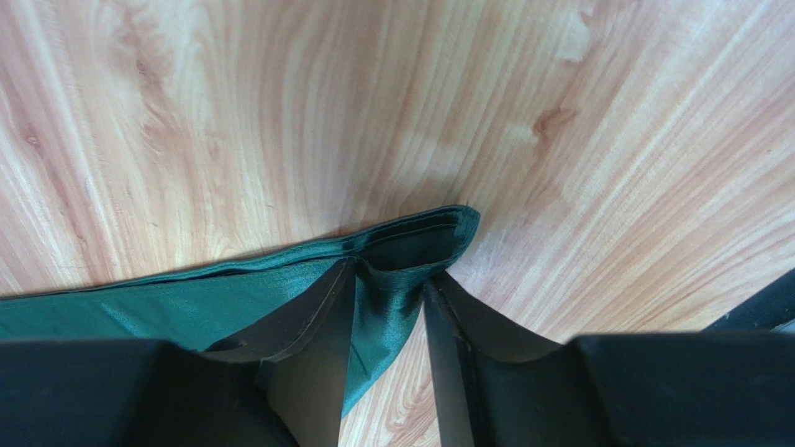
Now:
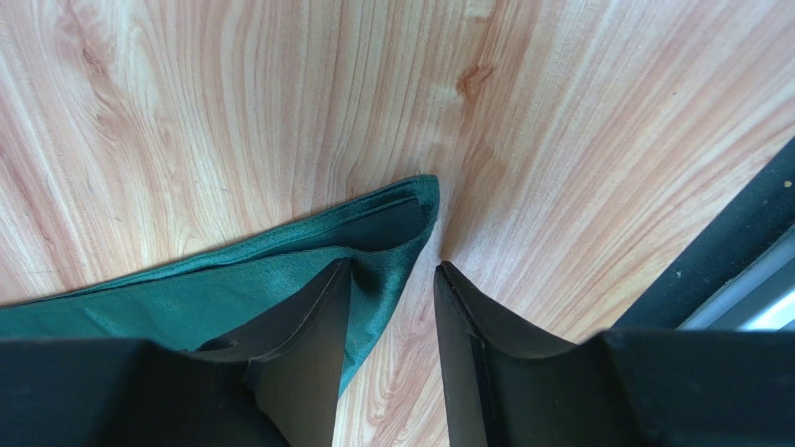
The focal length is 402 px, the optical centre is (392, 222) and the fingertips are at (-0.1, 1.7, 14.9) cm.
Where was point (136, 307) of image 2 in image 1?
[152, 305]
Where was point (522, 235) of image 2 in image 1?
[576, 273]
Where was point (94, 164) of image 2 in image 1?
[136, 171]
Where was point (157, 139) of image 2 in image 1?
[205, 152]
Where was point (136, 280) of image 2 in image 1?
[158, 279]
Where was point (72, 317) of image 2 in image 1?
[89, 311]
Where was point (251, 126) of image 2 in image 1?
[306, 148]
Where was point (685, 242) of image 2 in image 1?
[748, 293]
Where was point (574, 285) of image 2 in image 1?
[621, 323]
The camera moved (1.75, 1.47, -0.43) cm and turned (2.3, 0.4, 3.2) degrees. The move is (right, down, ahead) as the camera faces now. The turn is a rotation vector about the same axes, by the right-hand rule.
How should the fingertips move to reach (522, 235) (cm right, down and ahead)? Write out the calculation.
In image 1: (576, 273)
Lens distortion: small
Without the rotation = (576, 273) rotated by (-2.3, -0.4, -3.2) degrees = (577, 279)
Parallax in x = 577 - 522 = 55 px
Pixels from centre = 577 - 392 = 185 px
Depth = (focal length * move right - pixels from centre * move ahead) / parallax = (402 * 1.75 - 185 * (-0.43)) / 55 = (703.5 - (-79.55)) / 55 = 783.05 / 55 = 14.2 cm
Right of the camera = (x - centre x) * depth / focal length = (522 - 392) * 14.2 / 402 = 4.6 cm
Down from the camera = (y - centre y) * depth / focal length = (235 - 222) * 14.2 / 402 = 0.5 cm
Offset = (right, down, depth) - fingertips = (4.6, 0.5, 14.2) - (-0.1, 1.7, 14.9) = (4.7, -1.2, -0.7) cm
Would the fingertips close on that exact spot? maybe
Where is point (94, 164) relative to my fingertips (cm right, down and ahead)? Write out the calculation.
In image 1: (136, 171)
Lens distortion: small
Without the rotation = (136, 171) rotated by (-2.3, -0.4, -3.2) degrees = (131, 202)
Parallax in y = 202 - 164 = 38 px
Pixels from centre = 202 - 222 = -20 px
Depth = (focal length * move down - pixels from centre * move ahead) / parallax = (402 * 1.47 - (-20) * (-0.43)) / 38 = (590.94 - 8.6) / 38 = 582.34 / 38 = 15.3 cm
Right of the camera ~ -11.5 cm
Down from the camera ~ -2.2 cm
Offset = (right, down, depth) - fingertips = (-11.5, -2.2, 15.3) - (-0.1, 1.7, 14.9) = (-11.4, -3.9, 0.4) cm
Would the fingertips close on that exact spot? no
